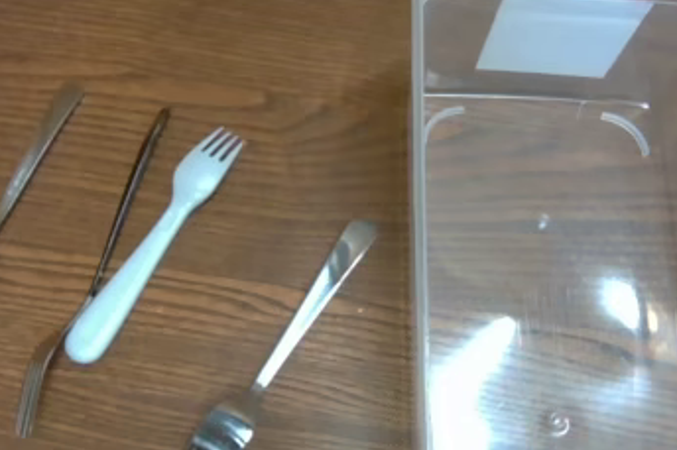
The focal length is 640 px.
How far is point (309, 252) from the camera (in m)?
0.37
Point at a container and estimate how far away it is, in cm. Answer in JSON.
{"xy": [632, 401], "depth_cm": 36.4}
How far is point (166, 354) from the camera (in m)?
0.35
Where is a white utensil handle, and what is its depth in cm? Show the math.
Location: (95, 331)
Opposite edges: (75, 361), (173, 204)
Size in pixels = √((173 - 75)² + (361 - 204)²) = 185 px
Physical size ≈ 10.2 cm
Distance from the camera = focal length · physical size / size in pixels = 640 · 10.2 / 185 = 35.3 cm
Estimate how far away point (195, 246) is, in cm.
36.7
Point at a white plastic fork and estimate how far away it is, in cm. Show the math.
Location: (207, 160)
Opposite edges: (74, 361), (227, 132)
Size in pixels = √((227 - 74)² + (361 - 132)²) = 275 px
Physical size ≈ 15.8 cm
Distance from the camera = focal length · physical size / size in pixels = 640 · 15.8 / 275 = 36.8 cm
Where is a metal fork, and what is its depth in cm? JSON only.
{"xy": [225, 431], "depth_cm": 33.9}
